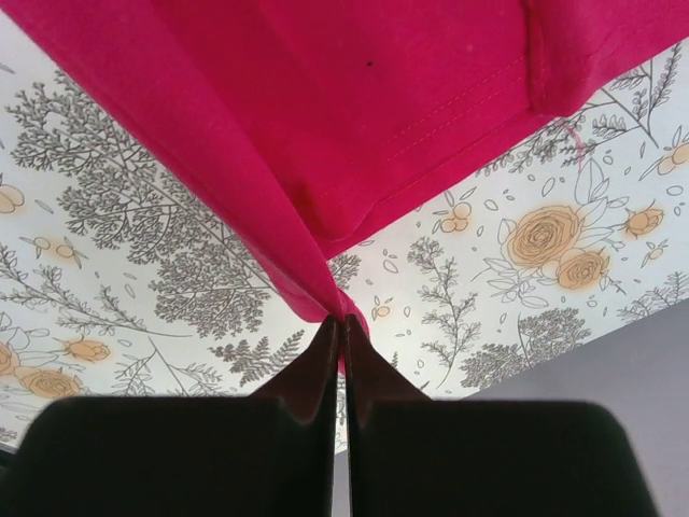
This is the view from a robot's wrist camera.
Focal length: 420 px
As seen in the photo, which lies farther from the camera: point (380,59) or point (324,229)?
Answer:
point (324,229)
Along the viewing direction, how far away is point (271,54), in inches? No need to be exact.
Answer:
6
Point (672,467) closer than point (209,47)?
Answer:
no
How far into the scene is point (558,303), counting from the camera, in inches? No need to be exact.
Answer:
10
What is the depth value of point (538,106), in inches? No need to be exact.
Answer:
6
